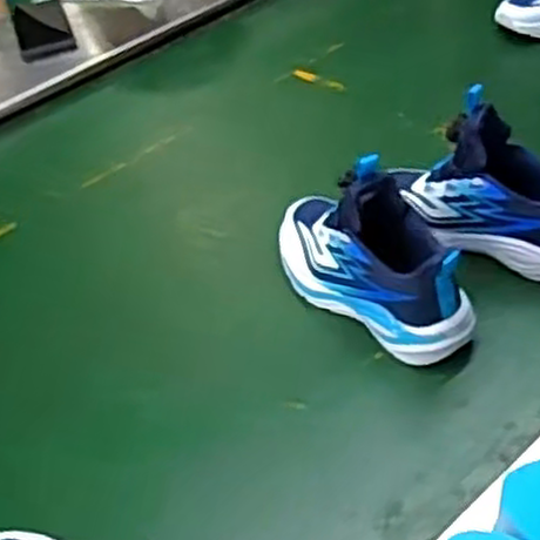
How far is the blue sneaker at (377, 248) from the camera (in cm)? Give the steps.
Edge pixels: (311, 196), (449, 359)
Actual size parallel to the image plane ≈ 18.3 cm
Size in the image = √((449 − 311)² + (359 − 196)²) = 214 px
Focal length ≈ 890 px
Depth = focal length × actual size / size in the image = 890 × 18.3 / 214 = 76.1 cm
